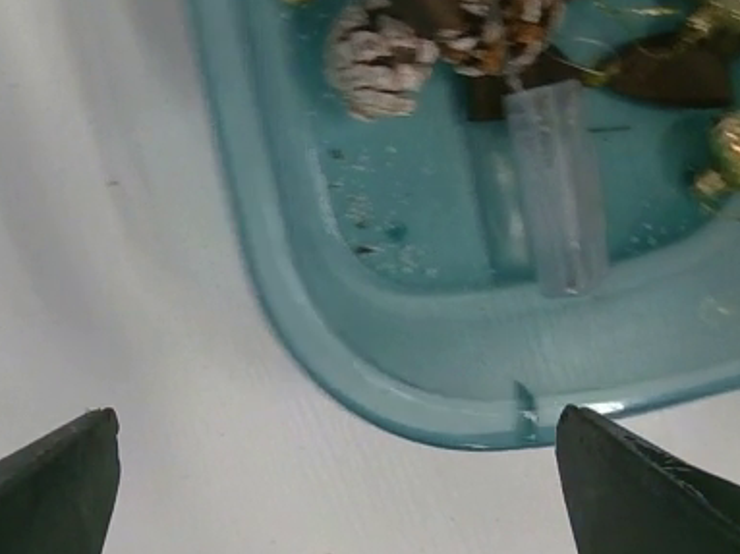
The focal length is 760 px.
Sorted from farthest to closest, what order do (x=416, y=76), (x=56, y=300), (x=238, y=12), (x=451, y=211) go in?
(x=451, y=211) → (x=56, y=300) → (x=416, y=76) → (x=238, y=12)

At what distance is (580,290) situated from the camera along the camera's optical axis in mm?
284

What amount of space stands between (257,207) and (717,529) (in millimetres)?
147

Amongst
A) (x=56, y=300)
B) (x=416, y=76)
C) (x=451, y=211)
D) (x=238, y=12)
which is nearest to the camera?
(x=238, y=12)

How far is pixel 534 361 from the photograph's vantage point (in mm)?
254

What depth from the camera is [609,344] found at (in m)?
0.275

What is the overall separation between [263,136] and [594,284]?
0.478ft

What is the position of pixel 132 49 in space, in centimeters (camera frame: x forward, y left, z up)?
(27.4, 8.6, 8.2)

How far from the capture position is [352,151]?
0.292 metres

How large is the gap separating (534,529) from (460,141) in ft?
0.560

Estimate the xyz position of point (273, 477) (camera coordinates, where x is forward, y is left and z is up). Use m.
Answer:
(0.303, 0.040, -0.082)

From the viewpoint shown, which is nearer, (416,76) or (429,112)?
(416,76)

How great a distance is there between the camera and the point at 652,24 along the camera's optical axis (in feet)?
0.997

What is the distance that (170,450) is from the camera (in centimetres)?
29.3

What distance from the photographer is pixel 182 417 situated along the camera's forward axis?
29.3cm

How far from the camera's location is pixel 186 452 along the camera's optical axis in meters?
0.295

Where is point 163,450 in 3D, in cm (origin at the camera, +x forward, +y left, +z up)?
(29.3, 8.2, -6.9)

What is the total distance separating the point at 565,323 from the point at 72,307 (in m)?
0.197

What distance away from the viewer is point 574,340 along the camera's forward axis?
11.90 inches

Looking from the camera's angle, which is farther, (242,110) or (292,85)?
(292,85)

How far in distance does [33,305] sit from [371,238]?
131mm

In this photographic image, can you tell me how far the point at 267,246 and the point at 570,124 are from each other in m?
0.130
